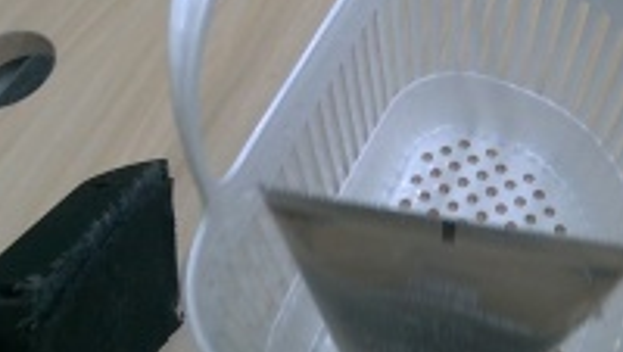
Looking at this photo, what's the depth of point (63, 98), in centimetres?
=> 32.8
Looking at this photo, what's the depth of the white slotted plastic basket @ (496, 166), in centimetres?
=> 27.3
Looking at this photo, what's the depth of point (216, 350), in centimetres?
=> 15.1
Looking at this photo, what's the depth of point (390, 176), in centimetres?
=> 27.2
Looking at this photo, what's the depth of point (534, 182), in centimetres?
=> 26.6
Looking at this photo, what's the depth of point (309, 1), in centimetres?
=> 34.1
